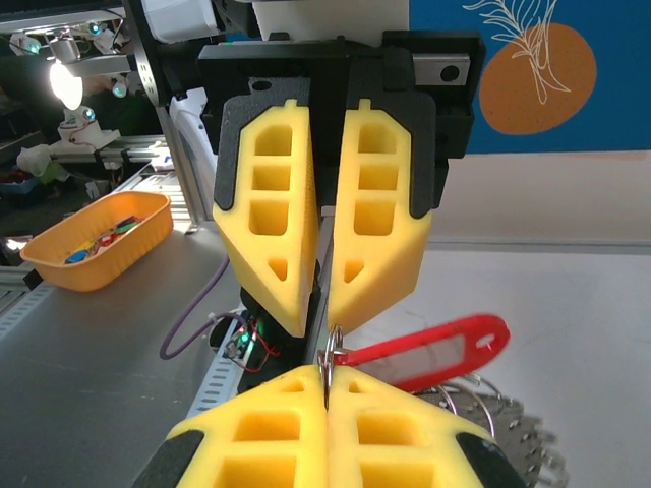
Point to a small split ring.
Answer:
[332, 349]

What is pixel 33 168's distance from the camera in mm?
2948

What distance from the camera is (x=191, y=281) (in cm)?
65.5

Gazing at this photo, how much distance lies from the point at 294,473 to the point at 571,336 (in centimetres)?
54.7

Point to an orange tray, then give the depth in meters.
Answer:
[97, 239], 0.765 meters

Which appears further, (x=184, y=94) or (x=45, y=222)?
(x=45, y=222)

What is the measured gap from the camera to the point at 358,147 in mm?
113

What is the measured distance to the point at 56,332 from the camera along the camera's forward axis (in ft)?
1.899

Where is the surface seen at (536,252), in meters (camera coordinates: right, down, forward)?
(0.344, 0.014, 0.641)

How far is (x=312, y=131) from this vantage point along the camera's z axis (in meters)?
0.145

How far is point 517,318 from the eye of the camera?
52.8cm

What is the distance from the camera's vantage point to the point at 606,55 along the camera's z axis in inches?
22.05

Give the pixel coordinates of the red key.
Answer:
[438,351]

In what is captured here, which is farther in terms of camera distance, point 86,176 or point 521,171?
point 86,176

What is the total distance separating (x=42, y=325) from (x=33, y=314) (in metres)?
0.042

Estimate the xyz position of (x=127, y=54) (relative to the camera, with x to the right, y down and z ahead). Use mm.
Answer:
(-369, -357, 746)

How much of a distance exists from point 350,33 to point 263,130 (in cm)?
6.0

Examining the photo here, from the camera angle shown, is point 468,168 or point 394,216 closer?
point 394,216

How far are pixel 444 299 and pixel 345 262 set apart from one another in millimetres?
506

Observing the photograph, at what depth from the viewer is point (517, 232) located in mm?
746
